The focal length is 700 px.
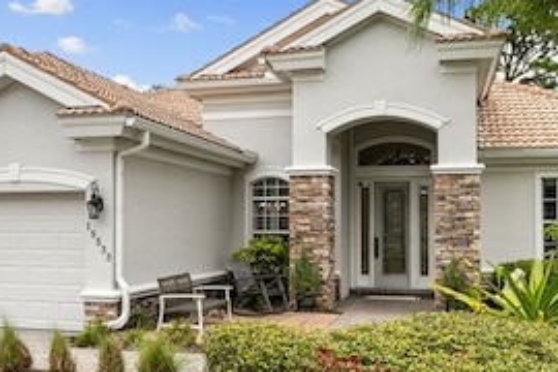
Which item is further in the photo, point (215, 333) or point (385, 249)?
point (385, 249)

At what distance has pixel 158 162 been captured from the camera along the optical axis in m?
12.8

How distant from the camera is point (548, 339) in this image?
21.1ft

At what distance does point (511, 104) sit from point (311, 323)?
29.6ft

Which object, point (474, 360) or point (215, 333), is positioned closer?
point (474, 360)

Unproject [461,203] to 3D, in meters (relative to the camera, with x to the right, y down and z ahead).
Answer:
(3.50, 0.36, 13.82)

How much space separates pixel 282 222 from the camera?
53.6ft

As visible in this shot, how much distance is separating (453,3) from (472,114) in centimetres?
276

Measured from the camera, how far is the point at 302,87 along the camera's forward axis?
1472 cm

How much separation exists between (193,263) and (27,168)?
4.06m

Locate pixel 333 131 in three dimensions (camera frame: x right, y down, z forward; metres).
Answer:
(1.10, -1.12, 14.65)

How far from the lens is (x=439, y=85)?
1411 centimetres

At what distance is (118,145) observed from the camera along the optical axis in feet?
37.6

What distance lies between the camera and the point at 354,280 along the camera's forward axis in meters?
17.0

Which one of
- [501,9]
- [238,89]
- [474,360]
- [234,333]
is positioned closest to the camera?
[474,360]

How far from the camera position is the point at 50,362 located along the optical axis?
26.5ft

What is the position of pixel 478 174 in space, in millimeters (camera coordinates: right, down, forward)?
(3812, -200, 13844)

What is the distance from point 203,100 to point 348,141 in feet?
12.0

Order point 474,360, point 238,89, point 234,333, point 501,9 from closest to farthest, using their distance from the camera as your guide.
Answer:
point 474,360 → point 234,333 → point 501,9 → point 238,89

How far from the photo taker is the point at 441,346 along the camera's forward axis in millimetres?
6353

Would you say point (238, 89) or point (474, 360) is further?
point (238, 89)

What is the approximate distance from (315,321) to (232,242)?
164 inches

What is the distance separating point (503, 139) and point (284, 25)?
6.66 meters
